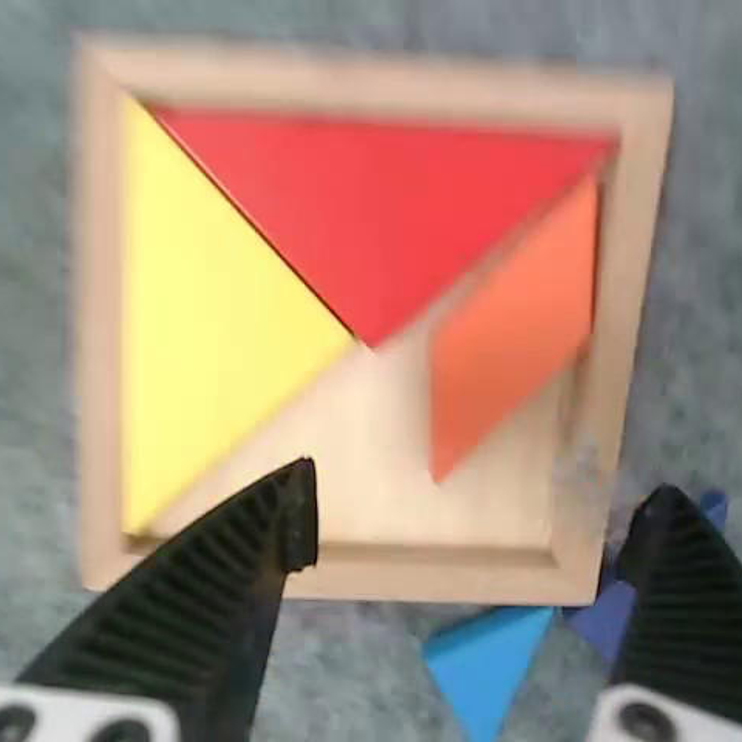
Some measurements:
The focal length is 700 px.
1. Judging by the image, how wide do you think the square wooden tray is? Roughly is fine.
I'd say 13 centimeters.
2. How far is the yellow triangle from where the picture was taken? Roughly is fine.
Depth: 16 centimeters.
3. distance the square wooden tray @ (370, 64) and the yellow triangle @ (207, 342)
Roughly is fine.
The distance is about 7 centimeters.
